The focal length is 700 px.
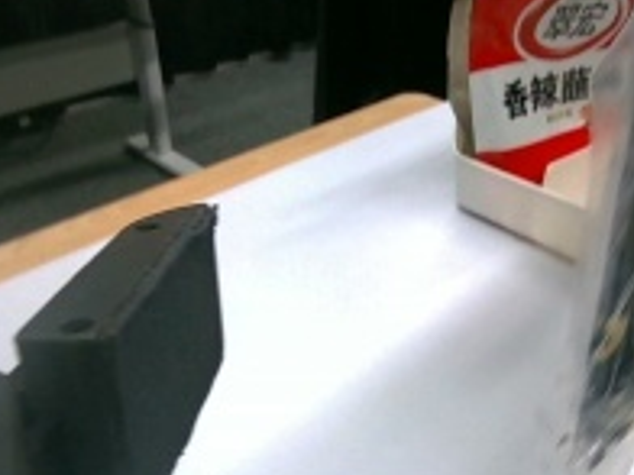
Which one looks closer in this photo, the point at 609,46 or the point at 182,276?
the point at 182,276

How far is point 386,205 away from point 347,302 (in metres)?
0.13

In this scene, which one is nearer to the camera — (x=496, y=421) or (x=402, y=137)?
(x=496, y=421)

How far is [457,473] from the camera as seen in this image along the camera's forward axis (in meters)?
0.34

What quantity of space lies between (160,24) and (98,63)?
0.62 metres

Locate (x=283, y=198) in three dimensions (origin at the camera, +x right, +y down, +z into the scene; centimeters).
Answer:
(-2.5, -3.1, 57.7)

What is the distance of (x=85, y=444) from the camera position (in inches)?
3.10

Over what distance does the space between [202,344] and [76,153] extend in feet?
7.24

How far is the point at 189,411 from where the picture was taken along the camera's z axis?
0.10 meters

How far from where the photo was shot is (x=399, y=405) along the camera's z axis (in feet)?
1.24

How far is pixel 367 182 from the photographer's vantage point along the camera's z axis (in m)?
0.60

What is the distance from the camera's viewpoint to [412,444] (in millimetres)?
353

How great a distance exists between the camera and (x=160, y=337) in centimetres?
8.9

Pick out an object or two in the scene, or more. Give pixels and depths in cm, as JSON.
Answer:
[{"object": "pack", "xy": [541, 59], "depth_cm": 49.9}]

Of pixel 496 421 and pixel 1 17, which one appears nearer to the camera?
pixel 496 421

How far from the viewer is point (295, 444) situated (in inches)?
14.01

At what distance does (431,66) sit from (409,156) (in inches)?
36.73

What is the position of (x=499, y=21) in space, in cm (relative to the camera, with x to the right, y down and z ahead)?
(12.3, -14.5, 46.9)
